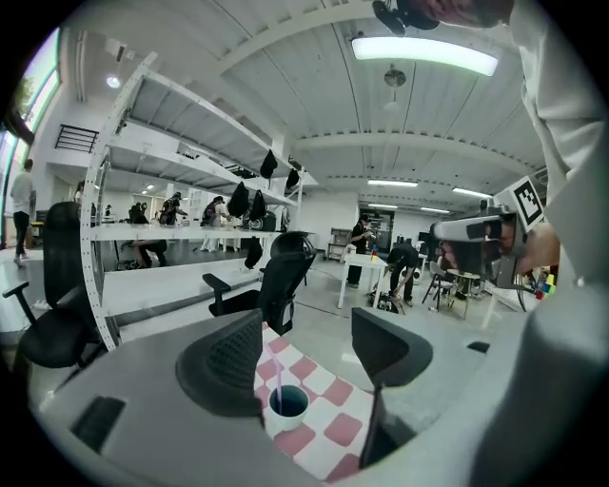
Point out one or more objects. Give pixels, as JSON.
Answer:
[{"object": "cup", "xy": [288, 402]}]

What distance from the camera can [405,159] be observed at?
7.972 ft

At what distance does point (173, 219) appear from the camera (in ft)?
13.02

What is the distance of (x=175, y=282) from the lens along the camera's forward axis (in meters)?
0.76

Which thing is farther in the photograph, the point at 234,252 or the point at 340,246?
the point at 340,246

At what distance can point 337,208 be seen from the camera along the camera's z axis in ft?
15.87

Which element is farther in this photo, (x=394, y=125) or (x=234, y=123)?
(x=394, y=125)

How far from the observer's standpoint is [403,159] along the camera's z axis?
8.044 ft

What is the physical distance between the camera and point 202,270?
1.09 meters

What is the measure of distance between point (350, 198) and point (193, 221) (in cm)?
555.0

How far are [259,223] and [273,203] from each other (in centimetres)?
44.0

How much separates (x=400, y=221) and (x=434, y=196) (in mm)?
1576

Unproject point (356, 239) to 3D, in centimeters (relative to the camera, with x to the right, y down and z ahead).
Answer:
(99.8, -4.6, 281.4)

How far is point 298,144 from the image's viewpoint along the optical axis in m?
2.41

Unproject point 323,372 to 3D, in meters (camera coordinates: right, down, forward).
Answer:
(0.051, 0.420, 0.363)

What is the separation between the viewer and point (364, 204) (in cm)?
524.7

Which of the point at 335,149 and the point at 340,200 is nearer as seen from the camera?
the point at 335,149

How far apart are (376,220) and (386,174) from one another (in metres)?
2.16
